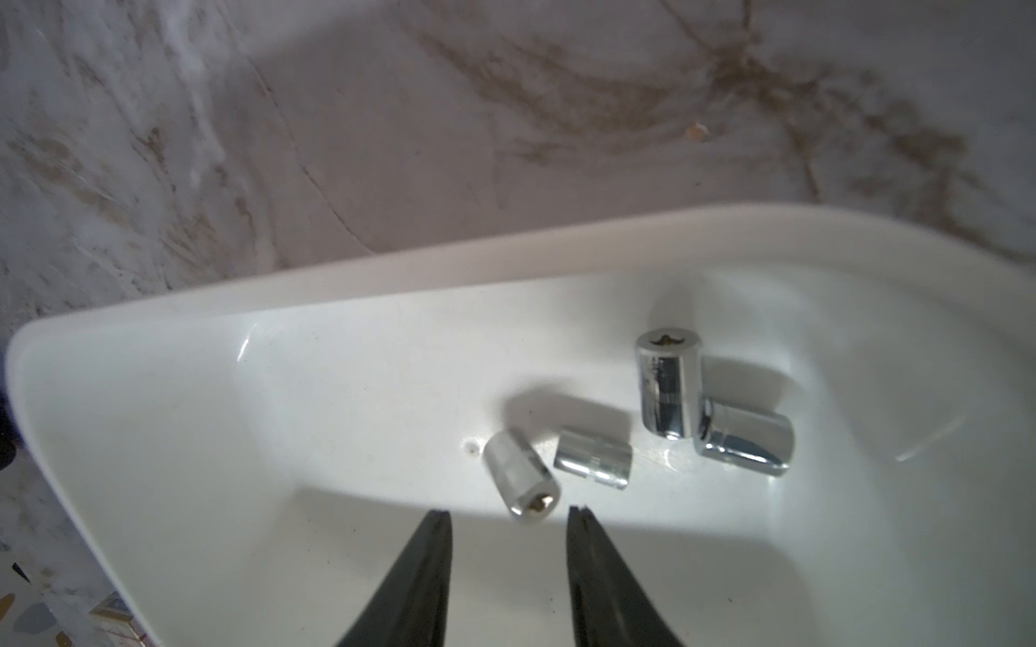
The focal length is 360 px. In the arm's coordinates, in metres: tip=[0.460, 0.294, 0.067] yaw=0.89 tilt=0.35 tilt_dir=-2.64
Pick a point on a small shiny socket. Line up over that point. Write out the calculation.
Small shiny socket: at (591, 456)
Where the gripper would land: (550, 430)
Error right in the picture ≈ 0.015 m
Error up in the picture ≈ -0.004 m
Picture right, in the arm's axes = (cos(yaw), sin(yaw)) = (cos(0.89), sin(0.89)) = (0.629, 0.777)
Picture up, in the arm's axes = (-sin(yaw), cos(yaw)) = (-0.777, 0.629)
Move = error right * picture right + error up * picture up = 0.015 * (0.629, 0.777) + (-0.004) * (-0.777, 0.629) = (0.013, 0.009) m
New position = tip + move = (0.460, 0.294) + (0.013, 0.009) = (0.473, 0.303) m
Length of the move = sqrt(0.013^2 + 0.009^2) = 0.016 m
Lined up before the move (within 0.02 m)? 0.016 < 0.02, so yes
